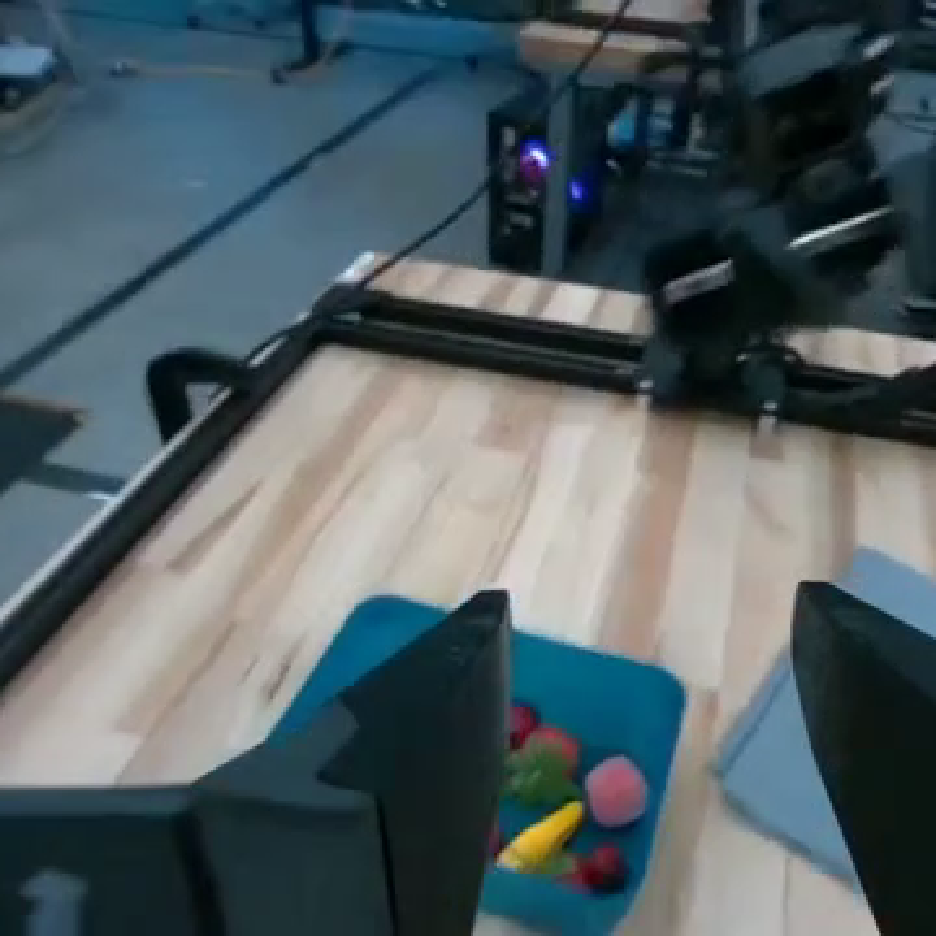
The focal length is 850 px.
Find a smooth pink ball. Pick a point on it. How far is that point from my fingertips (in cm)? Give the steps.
Where the fingertips would meet: at (648, 623), depth ≈ 11.0 cm
Smooth pink ball: at (617, 789), depth ≈ 42.7 cm
Forward = object depth − fingertip depth = 42.7 − 11.0 = 31.7 cm
Right of the fingertips ≈ 1.4 cm
Down from the fingertips ≈ 14.0 cm
Distance = √(forward² + right² + down²) = √(31.7² + 1.4² + 14.0²) = 34.7 cm
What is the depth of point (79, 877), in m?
0.036
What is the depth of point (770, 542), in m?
0.619
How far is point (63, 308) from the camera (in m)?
2.392
